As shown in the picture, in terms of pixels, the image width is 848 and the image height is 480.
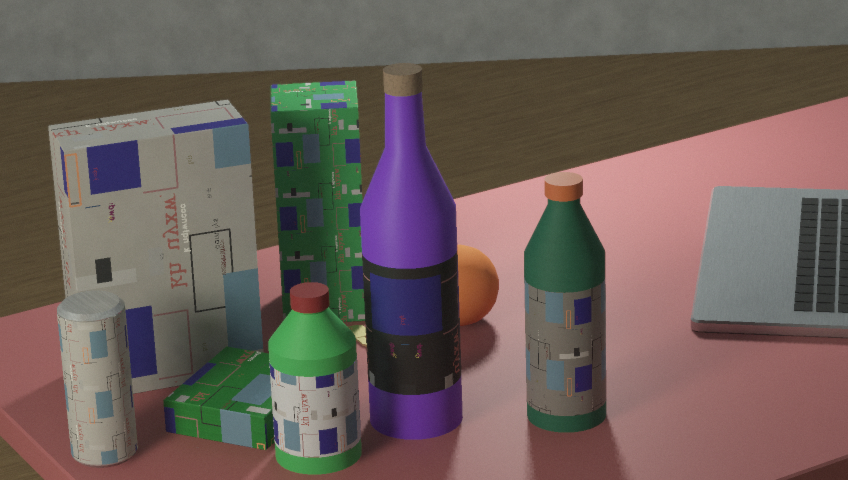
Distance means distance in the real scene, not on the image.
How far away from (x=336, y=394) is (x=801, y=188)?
2.266ft

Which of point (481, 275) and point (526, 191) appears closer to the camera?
point (481, 275)

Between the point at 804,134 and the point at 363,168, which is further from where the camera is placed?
the point at 363,168

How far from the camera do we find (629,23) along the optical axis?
207.31 inches

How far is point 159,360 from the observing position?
2043 mm

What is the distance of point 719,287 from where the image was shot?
2.177 meters

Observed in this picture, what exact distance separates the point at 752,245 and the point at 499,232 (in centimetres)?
24.7

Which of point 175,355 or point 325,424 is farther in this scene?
point 175,355

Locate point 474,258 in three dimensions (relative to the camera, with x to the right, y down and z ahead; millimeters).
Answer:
(44, 16, 2123)

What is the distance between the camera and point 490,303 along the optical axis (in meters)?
2.129

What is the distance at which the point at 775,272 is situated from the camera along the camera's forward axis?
2203mm

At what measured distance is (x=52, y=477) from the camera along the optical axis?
6.404 feet

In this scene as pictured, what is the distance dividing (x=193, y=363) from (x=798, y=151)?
768 mm

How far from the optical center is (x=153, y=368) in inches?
80.45

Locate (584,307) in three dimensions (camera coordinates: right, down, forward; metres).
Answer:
(0.126, 0.053, 1.915)

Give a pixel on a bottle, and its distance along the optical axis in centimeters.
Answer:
[565, 313], 191.4 centimeters

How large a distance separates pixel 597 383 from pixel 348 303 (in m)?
0.299

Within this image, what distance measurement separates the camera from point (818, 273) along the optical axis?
219.6 centimetres
